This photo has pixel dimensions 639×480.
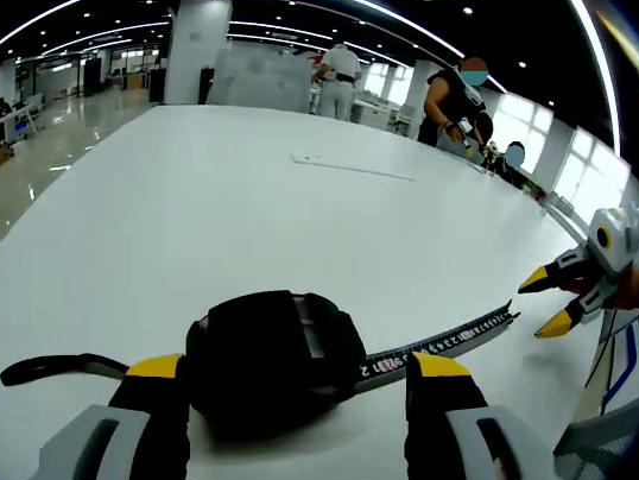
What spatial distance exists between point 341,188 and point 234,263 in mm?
251

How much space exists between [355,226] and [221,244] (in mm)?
172

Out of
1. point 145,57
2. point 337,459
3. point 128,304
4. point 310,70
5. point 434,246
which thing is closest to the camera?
point 337,459

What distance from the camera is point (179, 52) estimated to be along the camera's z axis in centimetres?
284.4

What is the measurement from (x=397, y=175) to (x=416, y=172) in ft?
0.385

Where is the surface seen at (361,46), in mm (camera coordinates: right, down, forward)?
(1139, -4954, 4991)

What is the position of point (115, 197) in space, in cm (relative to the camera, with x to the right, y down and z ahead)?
(-26.9, -5.8, 24.9)

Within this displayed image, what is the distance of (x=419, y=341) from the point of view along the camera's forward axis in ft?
0.618

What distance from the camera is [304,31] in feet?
14.728

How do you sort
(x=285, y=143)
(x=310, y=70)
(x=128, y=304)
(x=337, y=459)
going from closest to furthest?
(x=337, y=459) < (x=128, y=304) < (x=285, y=143) < (x=310, y=70)

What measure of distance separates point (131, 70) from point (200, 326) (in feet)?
20.121

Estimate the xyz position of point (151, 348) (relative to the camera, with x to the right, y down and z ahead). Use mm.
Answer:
(-116, 75, 133)

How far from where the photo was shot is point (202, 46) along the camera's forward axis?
2999 mm

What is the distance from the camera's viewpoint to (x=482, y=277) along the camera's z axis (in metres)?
0.312

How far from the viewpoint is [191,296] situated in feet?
0.589

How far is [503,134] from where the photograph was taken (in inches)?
170.75

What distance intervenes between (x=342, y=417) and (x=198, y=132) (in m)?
0.616

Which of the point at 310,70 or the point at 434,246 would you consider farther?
the point at 310,70

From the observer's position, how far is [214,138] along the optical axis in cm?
49.5

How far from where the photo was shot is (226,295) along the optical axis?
0.191 metres

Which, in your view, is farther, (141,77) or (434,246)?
(141,77)

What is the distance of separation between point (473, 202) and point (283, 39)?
261.83 inches

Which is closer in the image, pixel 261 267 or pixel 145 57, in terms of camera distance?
pixel 261 267
